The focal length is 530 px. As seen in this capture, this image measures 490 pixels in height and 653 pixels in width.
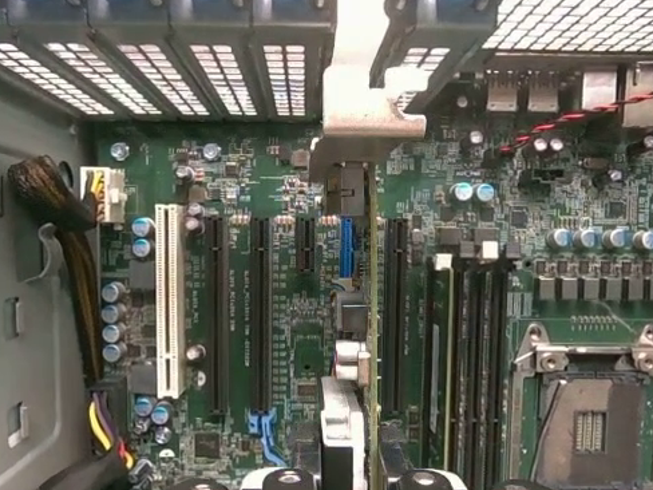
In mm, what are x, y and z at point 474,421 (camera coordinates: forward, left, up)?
(244, -69, -83)

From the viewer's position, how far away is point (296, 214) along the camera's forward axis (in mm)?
244

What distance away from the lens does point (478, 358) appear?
0.244m

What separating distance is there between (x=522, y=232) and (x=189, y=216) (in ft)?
0.501

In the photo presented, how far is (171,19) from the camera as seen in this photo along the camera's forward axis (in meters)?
0.135

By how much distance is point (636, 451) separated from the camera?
248 mm

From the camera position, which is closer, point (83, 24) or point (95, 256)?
point (83, 24)

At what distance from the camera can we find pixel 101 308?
0.237 meters

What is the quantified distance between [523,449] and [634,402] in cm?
5.7

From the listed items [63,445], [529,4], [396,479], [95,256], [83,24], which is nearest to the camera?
[396,479]

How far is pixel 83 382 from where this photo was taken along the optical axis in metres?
0.236

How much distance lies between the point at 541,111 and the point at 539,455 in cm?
15.8

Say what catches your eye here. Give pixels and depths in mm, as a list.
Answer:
- gpu (341, 438): 129 mm
- processor socket (593, 427): 247 mm
- motherboard (278, 165): 244 mm

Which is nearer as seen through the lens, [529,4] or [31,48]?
[31,48]

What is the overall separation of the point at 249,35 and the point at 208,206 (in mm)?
112

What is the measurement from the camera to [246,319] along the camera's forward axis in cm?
24.2

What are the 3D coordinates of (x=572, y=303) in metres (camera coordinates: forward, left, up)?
(0.248, -0.116, -0.028)

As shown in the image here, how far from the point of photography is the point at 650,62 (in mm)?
219
